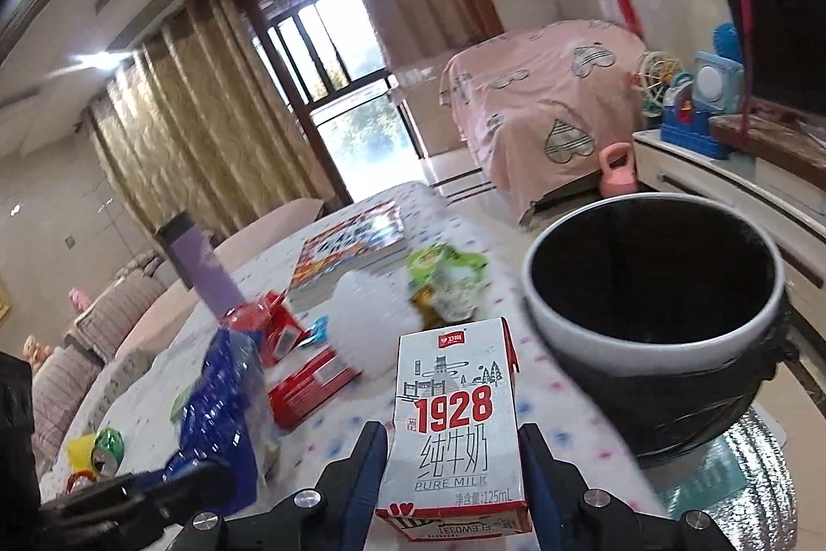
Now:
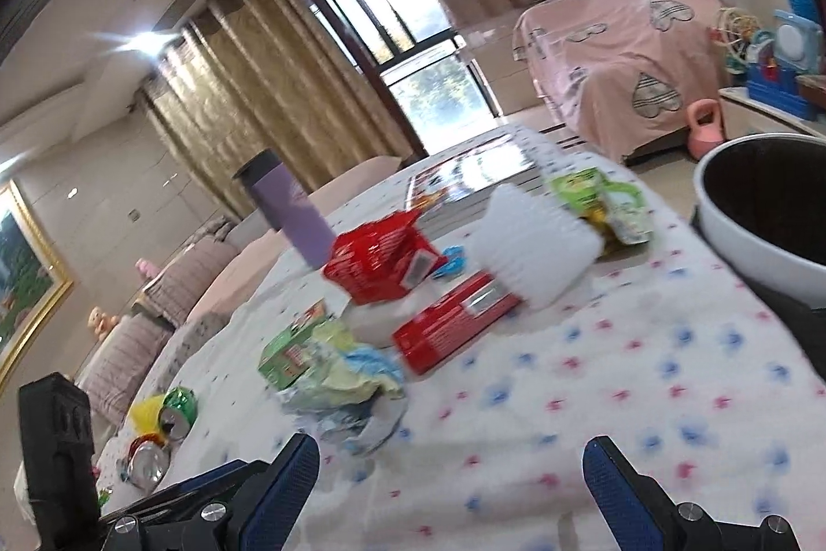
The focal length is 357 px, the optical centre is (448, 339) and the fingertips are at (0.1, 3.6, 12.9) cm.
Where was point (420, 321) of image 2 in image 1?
[282, 388]
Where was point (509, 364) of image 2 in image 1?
[345, 424]
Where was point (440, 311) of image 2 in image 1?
[297, 380]
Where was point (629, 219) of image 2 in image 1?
[463, 295]
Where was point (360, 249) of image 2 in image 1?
[239, 325]
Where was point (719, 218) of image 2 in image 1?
[531, 297]
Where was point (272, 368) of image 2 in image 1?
[179, 418]
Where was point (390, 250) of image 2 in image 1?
[260, 328]
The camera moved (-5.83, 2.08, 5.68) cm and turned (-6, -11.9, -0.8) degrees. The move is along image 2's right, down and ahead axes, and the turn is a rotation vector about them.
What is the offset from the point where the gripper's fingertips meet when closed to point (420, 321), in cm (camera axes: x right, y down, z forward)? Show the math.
Match in image 1: (282, 388)
Lens distortion: too large to triangulate
Depth by eye ≈ 23.1 cm
Right of the camera = (x - centre x) × depth / focal length = (420 - 448) × 23.1 / 357 = -1.8 cm
Down from the camera = (y - centre y) × depth / focal length = (321 - 339) × 23.1 / 357 = -1.2 cm
From the fingertips = (right, down, depth) - fingertips = (-1.8, -1.2, 23.1) - (0.1, 3.6, 12.9) = (-1.9, -4.8, 10.2) cm
Between the fingers? no
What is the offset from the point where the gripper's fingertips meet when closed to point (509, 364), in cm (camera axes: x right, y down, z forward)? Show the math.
Match in image 1: (345, 424)
Lens distortion: too large to triangulate
Depth by eye ≈ 20.5 cm
Right of the camera = (x - centre x) × depth / focal length = (509 - 448) × 20.5 / 357 = 3.5 cm
Down from the camera = (y - centre y) × depth / focal length = (364 - 339) × 20.5 / 357 = 1.4 cm
From the fingertips = (right, down, depth) - fingertips = (3.5, 1.4, 20.5) - (0.1, 3.6, 12.9) = (3.4, -2.2, 7.6) cm
Between the fingers? no
